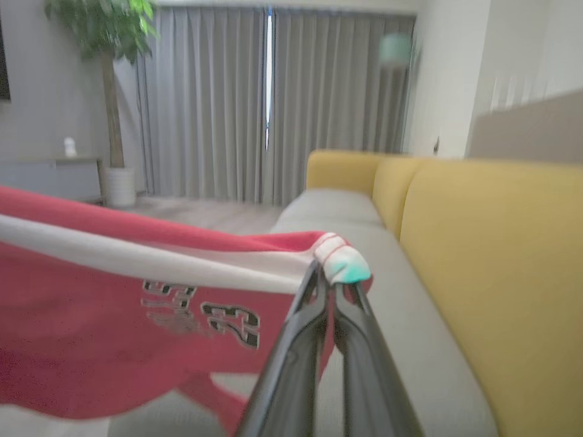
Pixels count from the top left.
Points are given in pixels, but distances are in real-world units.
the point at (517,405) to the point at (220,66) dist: 3.67 m
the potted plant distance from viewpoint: 2.72 m
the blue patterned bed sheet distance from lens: not in this picture
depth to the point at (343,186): 2.53 m
